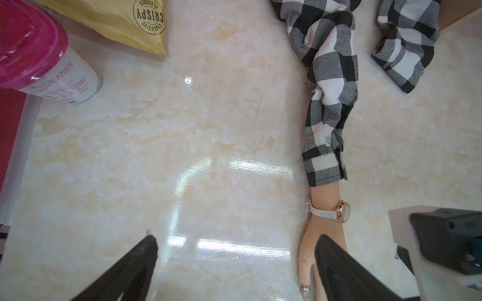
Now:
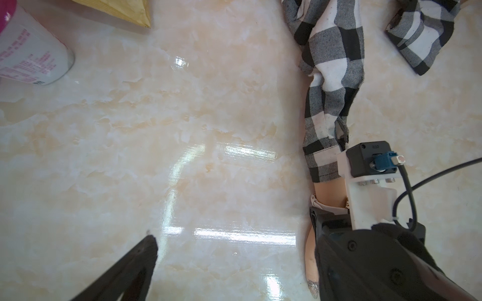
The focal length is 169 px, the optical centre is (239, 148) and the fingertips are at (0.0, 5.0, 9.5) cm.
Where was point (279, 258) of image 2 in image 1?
[278, 264]
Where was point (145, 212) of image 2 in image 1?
[154, 215]
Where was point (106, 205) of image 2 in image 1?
[120, 208]
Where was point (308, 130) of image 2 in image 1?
[308, 137]
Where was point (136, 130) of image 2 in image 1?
[149, 142]
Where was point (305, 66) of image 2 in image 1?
[309, 83]
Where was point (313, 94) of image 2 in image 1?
[314, 106]
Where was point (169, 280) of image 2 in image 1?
[174, 282]
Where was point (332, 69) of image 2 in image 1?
[331, 86]
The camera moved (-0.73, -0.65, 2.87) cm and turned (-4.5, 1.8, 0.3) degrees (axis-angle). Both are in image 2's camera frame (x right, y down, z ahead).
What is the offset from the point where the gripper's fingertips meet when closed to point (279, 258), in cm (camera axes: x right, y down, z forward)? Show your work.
Same point in image 1: (278, 264)
Lens distortion: small, but non-square pixels can throw off triangulation
Depth ~ 27.2 cm
Right of the camera ~ 6.5 cm
Down from the camera ~ 16.7 cm
From the fingertips = (right, down, depth) - fingertips = (6.5, 16.7, 27.2) - (0.0, 5.0, 9.5) = (6.5, 11.7, 17.7) cm
Would closing now pinch that exact spot? no
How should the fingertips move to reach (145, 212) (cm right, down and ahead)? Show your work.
Same point in image 1: (154, 215)
Lens distortion: small
With the camera's turn undone = (154, 215) rotated by (4.5, -1.8, -0.3) degrees = (150, 201)
Shift in y = 201 - 212 = -11 px
Pixels from centre = 201 - 148 = 53 px
Depth = (focal length * move down - pixels from centre * move ahead) / shift = (169 * (-0.65) - 53 * 2.87) / (-11) = (-109.85 - 152.11) / (-11) = -261.96 / (-11) = 23.8 cm
Right of the camera ~ -13.3 cm
Down from the camera ~ 8.4 cm
From the fingertips = (right, down, depth) - fingertips = (-13.3, 8.4, 23.8) - (0.0, 5.0, 9.5) = (-13.3, 3.4, 14.3) cm
Would closing now pinch that exact spot? no
